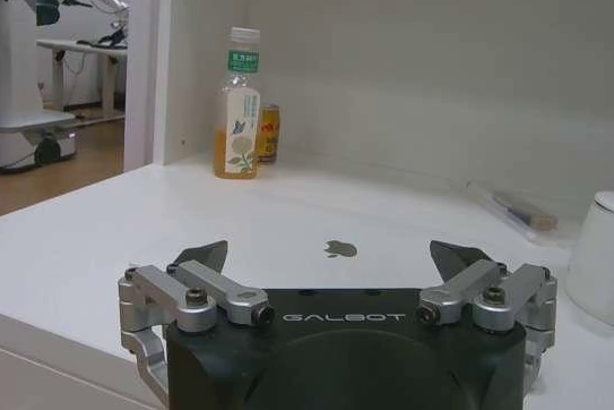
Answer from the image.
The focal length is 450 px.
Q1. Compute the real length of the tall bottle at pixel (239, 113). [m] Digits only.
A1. 0.202

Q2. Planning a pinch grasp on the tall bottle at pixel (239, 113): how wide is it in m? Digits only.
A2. 0.054

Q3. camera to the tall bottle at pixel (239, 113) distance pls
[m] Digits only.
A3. 0.593

